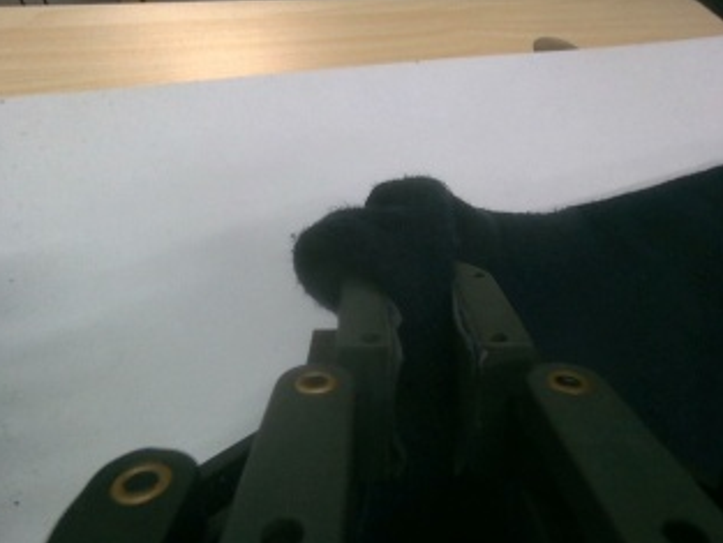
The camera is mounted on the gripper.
The spot at <257, 188> is it farther from camera than the spot at <188, 428>?
a: No
b: Yes
b
dist the spot at <3, 109> to the spot at <33, 410>?
a: 299 mm
b: 197 mm
c: 129 mm
c
The spot at <243, 424> — depth?
a: 156 mm
b: 534 mm
c: 289 mm
d: 988 mm
a
